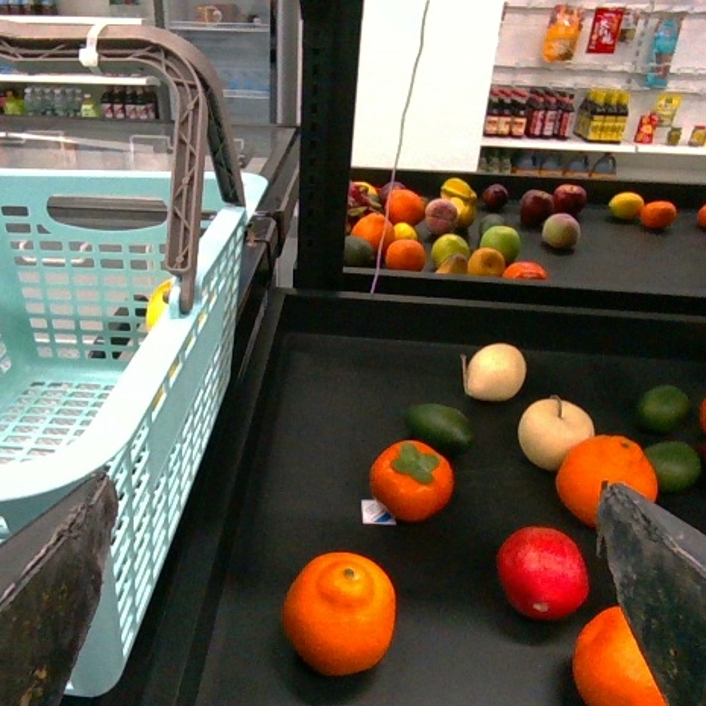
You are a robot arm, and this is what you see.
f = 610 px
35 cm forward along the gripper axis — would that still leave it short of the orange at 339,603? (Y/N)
N
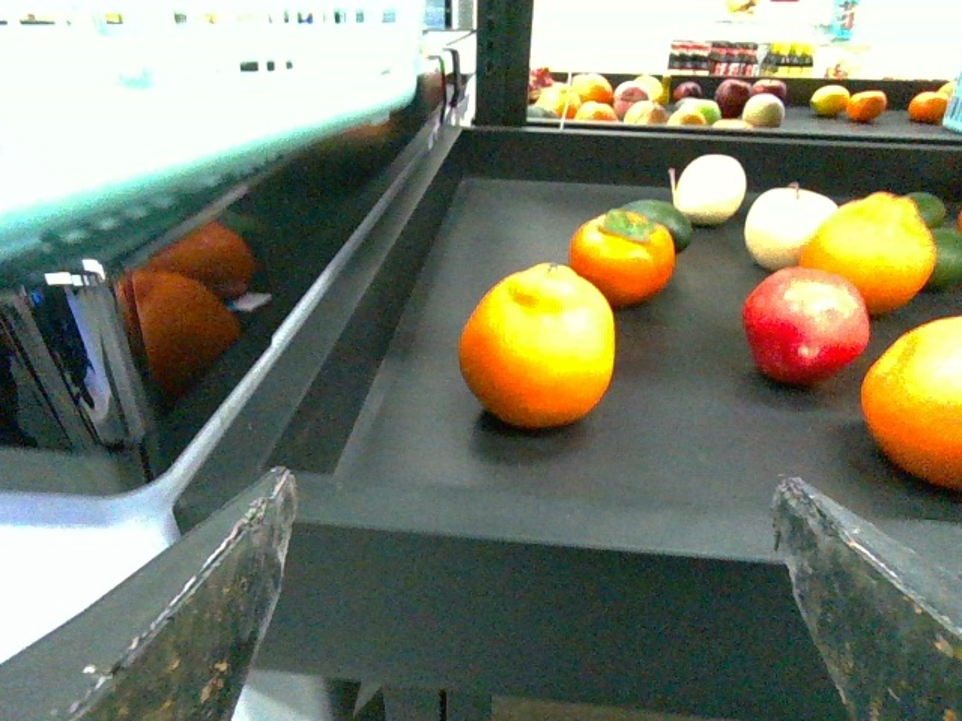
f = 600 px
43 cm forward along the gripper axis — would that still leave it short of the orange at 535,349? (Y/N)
N
